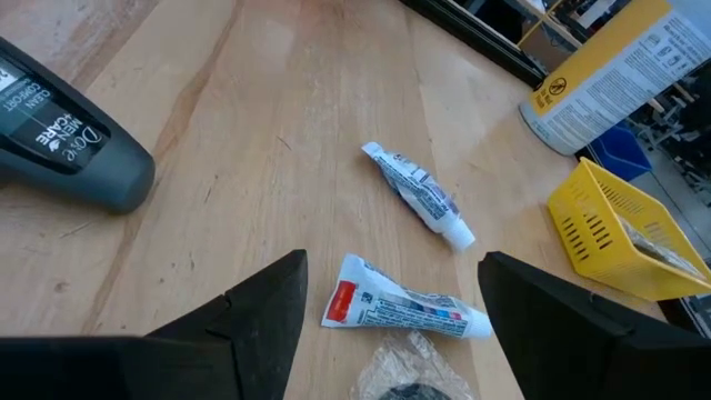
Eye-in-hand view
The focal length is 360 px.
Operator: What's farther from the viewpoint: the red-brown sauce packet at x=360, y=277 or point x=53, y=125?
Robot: The camera can't see the red-brown sauce packet from here.
